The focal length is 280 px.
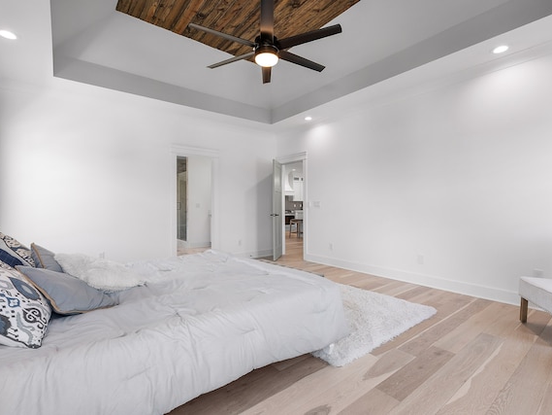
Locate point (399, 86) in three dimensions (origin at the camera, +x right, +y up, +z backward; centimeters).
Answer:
(171, 166, -390)

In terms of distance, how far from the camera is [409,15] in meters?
3.14

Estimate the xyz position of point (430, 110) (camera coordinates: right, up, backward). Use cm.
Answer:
(212, 133, -385)

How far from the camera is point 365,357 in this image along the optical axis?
2.09 m

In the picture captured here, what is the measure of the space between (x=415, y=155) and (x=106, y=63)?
4455 mm

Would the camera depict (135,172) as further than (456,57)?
Yes

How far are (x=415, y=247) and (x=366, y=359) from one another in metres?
2.43

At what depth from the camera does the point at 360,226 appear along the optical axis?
4734 millimetres

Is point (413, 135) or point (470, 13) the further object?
point (413, 135)

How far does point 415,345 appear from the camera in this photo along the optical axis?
2255mm

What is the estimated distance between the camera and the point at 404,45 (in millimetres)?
3468

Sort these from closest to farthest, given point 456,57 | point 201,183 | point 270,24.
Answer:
point 270,24 < point 456,57 < point 201,183

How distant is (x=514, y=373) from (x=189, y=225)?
6766mm

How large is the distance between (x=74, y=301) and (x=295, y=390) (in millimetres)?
1359

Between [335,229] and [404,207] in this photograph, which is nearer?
[404,207]

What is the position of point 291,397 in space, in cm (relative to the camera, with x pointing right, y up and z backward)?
(9, -112, -167)

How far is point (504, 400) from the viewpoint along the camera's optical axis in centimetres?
162

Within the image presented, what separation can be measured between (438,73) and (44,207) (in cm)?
550

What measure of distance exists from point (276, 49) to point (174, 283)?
2.02 meters

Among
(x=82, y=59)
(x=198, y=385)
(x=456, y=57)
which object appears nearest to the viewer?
(x=198, y=385)

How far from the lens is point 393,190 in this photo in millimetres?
4281

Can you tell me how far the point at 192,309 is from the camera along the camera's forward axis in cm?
161

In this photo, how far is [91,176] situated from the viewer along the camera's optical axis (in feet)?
14.1
